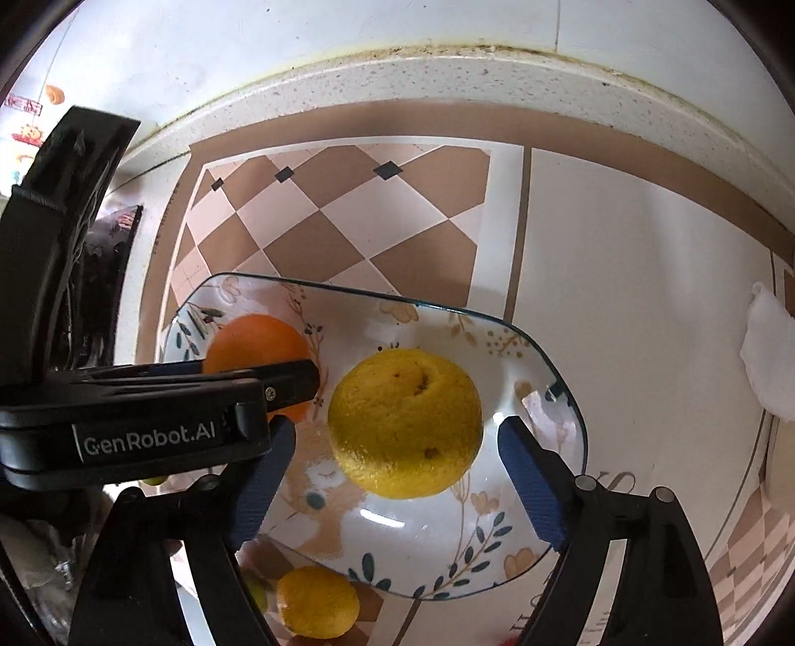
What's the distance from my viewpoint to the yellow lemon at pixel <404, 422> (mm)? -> I'd say 94 millimeters.
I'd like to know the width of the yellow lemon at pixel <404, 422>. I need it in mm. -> Just about 55 millimeters.
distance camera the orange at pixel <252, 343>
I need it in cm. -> Depth: 13.0 centimeters.
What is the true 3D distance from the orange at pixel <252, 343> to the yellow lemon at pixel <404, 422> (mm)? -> ~81 millimeters
